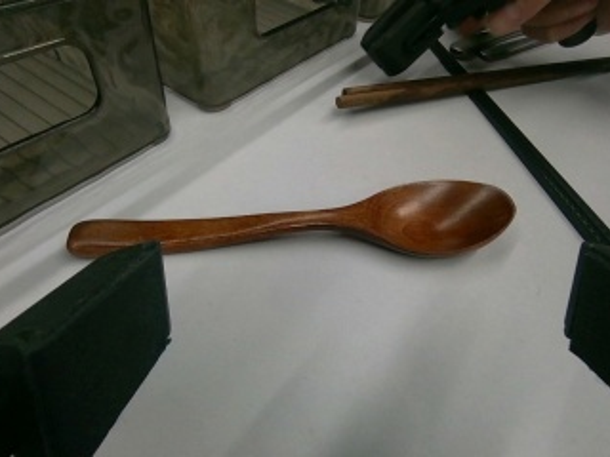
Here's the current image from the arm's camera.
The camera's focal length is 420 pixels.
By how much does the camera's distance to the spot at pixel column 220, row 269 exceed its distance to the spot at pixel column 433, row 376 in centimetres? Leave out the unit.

2.4

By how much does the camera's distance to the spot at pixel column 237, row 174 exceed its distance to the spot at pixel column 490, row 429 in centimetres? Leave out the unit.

7.0

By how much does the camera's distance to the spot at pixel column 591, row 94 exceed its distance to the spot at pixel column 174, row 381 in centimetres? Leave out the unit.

14.1

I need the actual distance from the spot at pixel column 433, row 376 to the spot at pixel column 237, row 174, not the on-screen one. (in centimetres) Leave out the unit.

12.7

